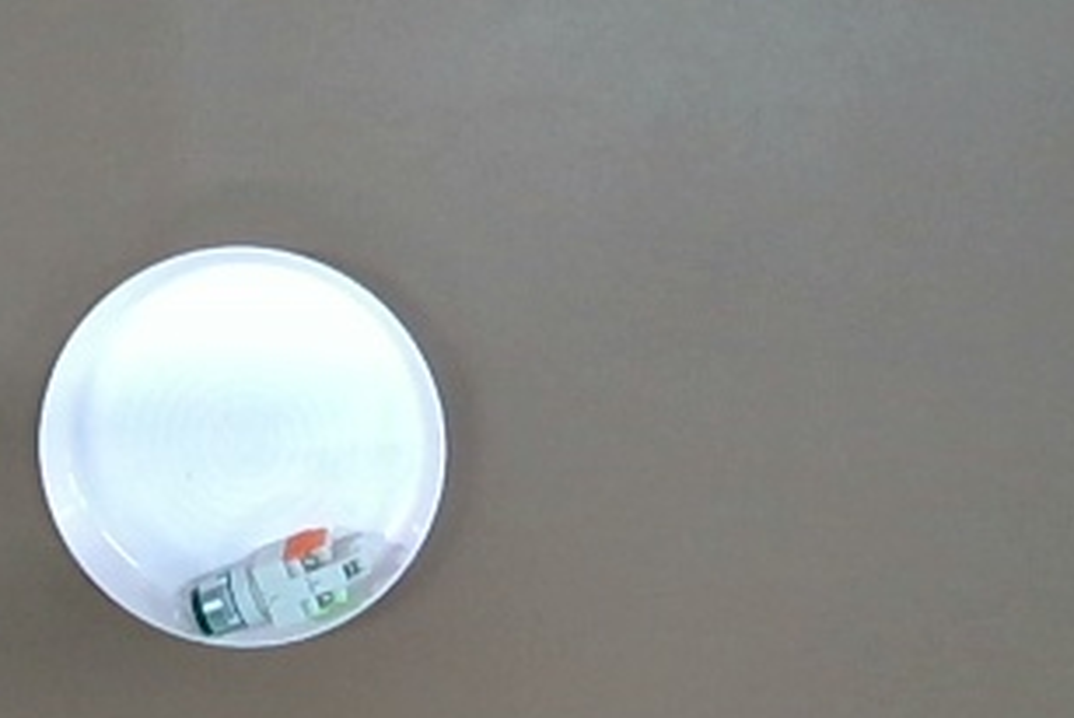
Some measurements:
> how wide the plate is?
Close to 184 millimeters.
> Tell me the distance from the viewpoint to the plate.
Roughly 623 millimeters from the viewpoint.
